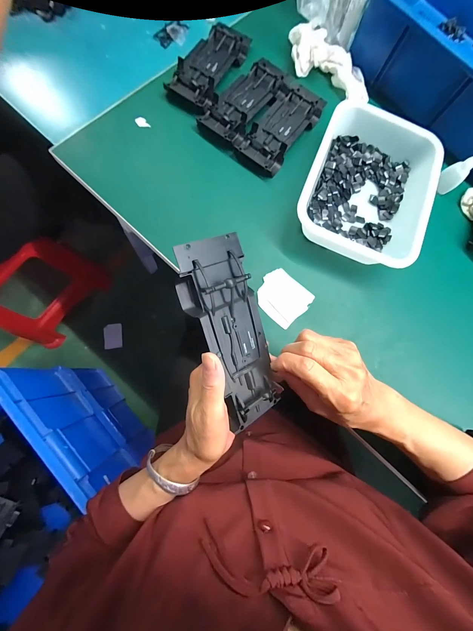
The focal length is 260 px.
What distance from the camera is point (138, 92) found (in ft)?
1.413

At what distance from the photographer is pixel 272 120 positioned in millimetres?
433

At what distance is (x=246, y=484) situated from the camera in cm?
29.0

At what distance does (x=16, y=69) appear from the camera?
42.1cm

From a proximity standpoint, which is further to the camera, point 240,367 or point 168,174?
point 168,174

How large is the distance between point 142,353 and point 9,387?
54.9 cm

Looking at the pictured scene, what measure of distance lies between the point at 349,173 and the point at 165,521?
552 millimetres

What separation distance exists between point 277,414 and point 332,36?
684mm

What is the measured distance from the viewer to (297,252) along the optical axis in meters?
0.414

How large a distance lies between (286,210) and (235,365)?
0.952 feet

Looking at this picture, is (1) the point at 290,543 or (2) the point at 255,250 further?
(2) the point at 255,250

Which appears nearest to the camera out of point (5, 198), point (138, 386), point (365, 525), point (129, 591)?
point (129, 591)

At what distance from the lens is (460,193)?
46.3 cm

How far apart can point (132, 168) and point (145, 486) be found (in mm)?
442

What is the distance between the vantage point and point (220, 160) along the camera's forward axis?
1.416 ft

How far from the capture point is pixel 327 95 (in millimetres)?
467

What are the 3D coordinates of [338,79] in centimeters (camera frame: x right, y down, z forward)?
(18.6, -43.1, 47.2)

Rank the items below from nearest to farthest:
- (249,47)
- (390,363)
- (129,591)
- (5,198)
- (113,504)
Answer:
(129,591), (113,504), (390,363), (249,47), (5,198)

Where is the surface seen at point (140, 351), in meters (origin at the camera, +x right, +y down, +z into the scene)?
(-0.393, 0.149, 1.055)

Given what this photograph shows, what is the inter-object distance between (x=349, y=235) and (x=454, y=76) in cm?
27.5

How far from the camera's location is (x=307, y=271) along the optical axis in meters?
0.409

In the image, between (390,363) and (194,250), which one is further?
(390,363)

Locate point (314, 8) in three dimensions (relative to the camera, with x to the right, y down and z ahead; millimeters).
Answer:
(134, -526, 444)
